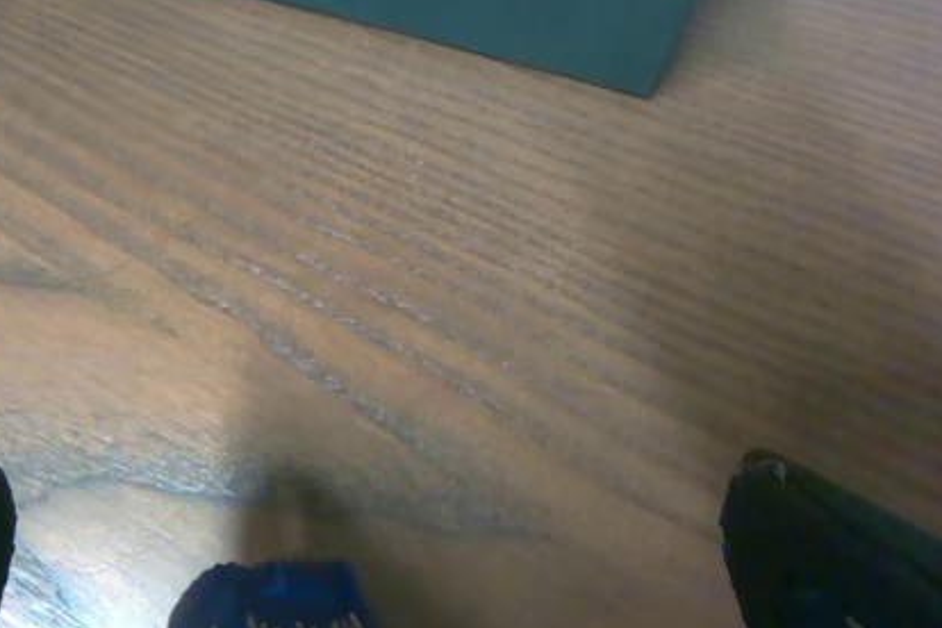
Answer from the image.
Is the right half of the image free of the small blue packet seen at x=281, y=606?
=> Yes.
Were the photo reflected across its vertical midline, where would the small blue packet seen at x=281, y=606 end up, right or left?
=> Right.
